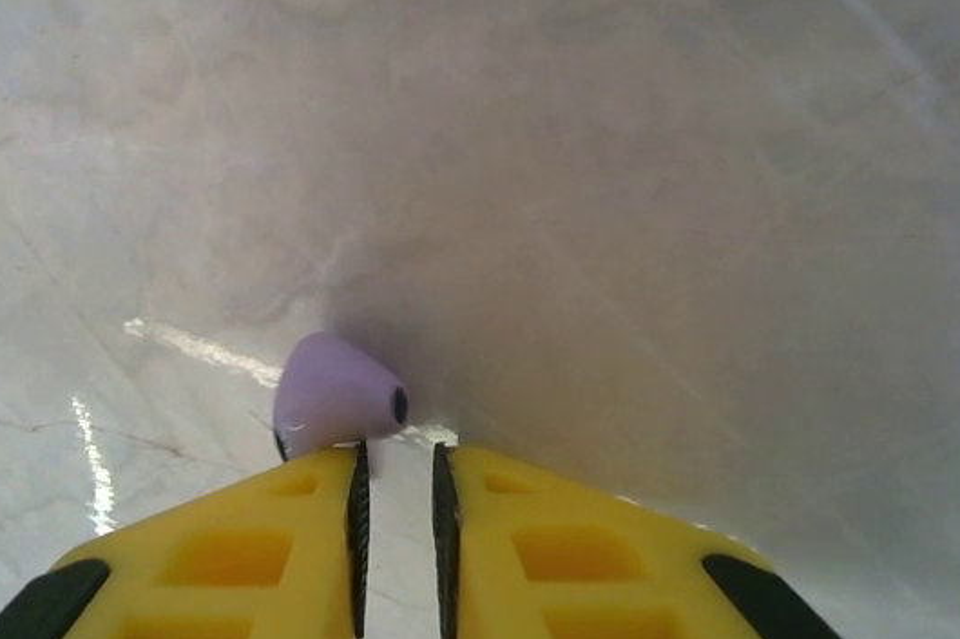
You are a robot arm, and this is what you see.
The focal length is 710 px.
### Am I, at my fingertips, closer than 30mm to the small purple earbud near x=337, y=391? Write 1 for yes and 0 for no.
1

